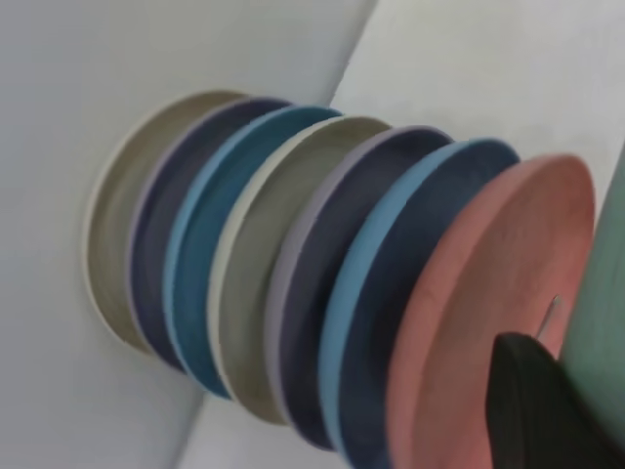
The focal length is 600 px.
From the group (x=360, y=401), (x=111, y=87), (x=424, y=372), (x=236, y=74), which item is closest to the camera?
(x=424, y=372)

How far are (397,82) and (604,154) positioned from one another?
0.18m

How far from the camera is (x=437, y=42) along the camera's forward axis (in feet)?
1.69

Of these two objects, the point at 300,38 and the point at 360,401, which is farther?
the point at 300,38

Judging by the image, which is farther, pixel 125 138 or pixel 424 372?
pixel 125 138

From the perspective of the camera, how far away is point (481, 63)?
1.623ft

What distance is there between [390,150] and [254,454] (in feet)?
0.91

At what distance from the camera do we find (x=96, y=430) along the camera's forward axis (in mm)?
406

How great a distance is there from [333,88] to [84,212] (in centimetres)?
24.5

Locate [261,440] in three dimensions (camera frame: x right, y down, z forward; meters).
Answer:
(-0.045, 0.153, 0.462)

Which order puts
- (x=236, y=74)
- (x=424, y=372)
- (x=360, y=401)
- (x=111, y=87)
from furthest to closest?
(x=236, y=74) → (x=111, y=87) → (x=360, y=401) → (x=424, y=372)

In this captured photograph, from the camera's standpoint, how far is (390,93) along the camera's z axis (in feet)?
1.69

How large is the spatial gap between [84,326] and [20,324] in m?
0.04

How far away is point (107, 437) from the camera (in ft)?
1.36

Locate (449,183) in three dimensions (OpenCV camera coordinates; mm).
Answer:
(62, -28, 286)

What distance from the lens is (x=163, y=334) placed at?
0.35 m

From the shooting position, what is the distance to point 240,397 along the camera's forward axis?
321 mm

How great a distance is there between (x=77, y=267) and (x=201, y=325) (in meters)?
0.10

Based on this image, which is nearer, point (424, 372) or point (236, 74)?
point (424, 372)

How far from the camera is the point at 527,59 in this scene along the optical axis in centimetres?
48.1

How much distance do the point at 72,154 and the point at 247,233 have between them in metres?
0.12

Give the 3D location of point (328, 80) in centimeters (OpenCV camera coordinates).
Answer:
(0.8, -13.5, 50.2)

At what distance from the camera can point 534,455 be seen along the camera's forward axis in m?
0.09
